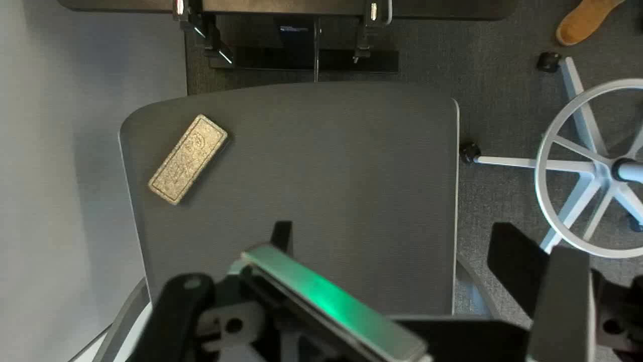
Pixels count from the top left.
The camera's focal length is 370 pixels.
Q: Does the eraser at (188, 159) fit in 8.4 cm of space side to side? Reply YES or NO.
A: YES.
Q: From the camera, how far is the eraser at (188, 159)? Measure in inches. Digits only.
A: 20.0
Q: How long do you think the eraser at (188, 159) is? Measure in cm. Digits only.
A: 12.9
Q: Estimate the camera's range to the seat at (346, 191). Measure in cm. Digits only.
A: 53.0
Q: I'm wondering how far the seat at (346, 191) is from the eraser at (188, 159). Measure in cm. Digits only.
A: 22.5
